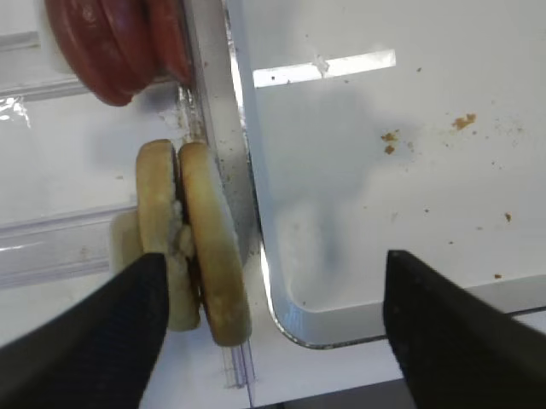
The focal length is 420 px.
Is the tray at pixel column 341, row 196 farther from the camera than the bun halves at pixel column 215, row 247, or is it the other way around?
tray
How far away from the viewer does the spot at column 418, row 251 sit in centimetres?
25.0
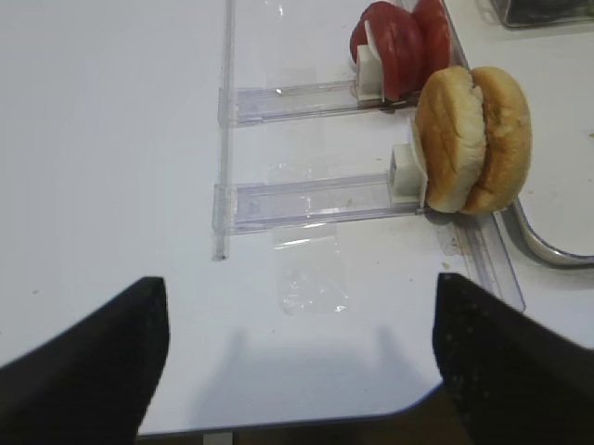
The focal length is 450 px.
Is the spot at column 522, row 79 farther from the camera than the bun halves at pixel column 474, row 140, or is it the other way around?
spot at column 522, row 79
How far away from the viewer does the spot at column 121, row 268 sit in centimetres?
31.3
